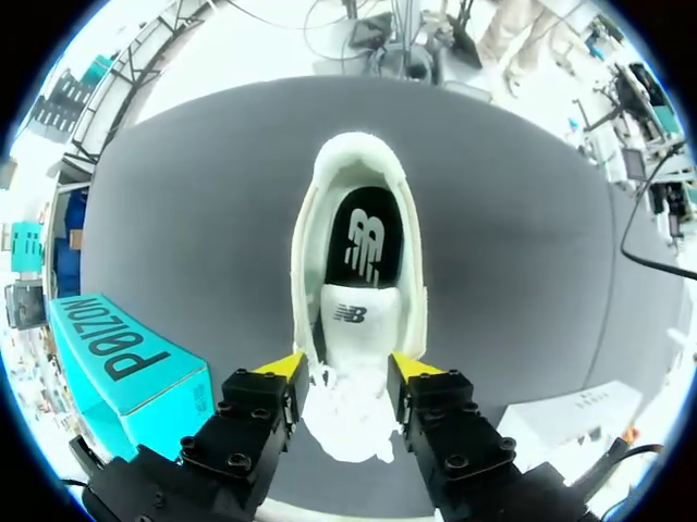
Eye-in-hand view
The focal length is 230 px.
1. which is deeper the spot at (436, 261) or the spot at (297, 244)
spot at (436, 261)
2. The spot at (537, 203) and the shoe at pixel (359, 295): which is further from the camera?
spot at (537, 203)
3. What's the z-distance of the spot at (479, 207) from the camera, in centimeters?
21.0
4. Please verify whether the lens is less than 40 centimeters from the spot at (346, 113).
Yes.
